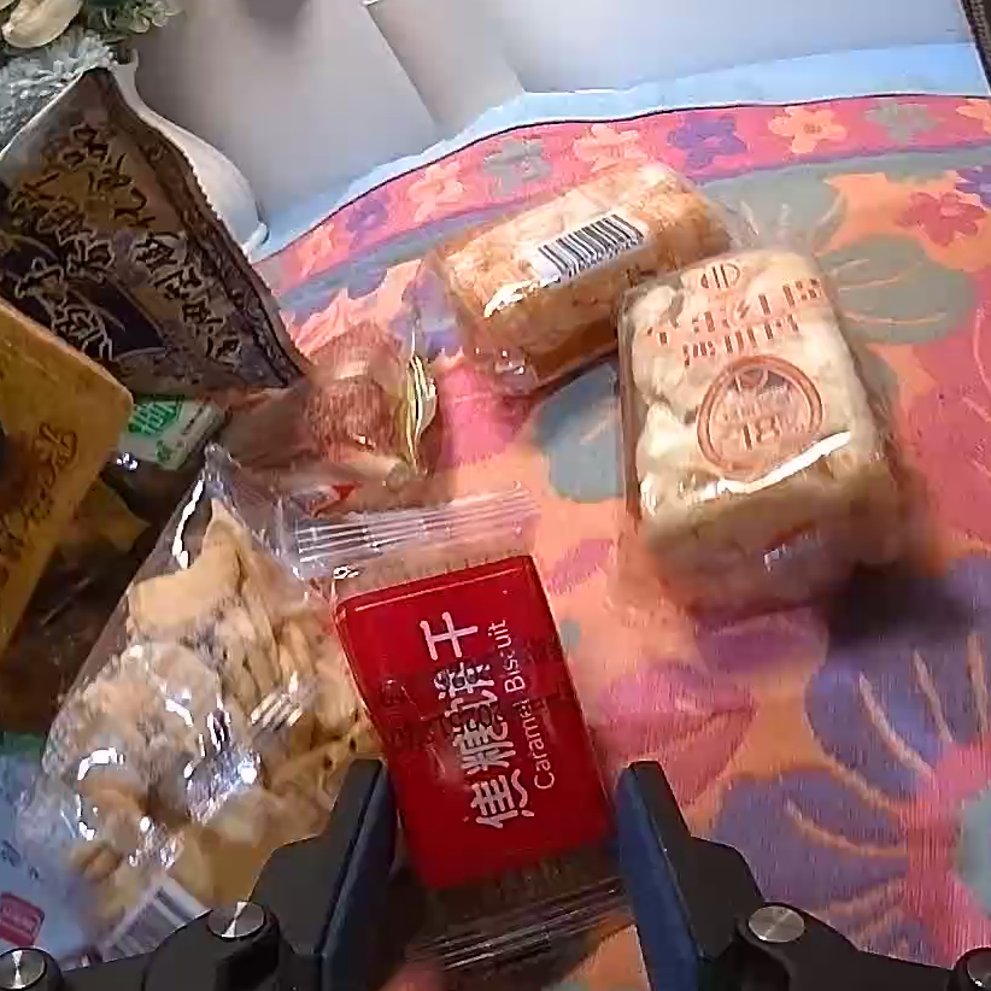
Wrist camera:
<question>For moving the small red packet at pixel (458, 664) to the tan boxed snack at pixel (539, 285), state the direction in the image: up or down.</question>
<answer>Up</answer>
<question>Which way, closer to the camera or farther from it, must the tan boxed snack be carried to arrive at the small red packet?</question>
<answer>Closer</answer>
<question>Is the small red packet wider than a width of 6 cm?</question>
<answer>No</answer>
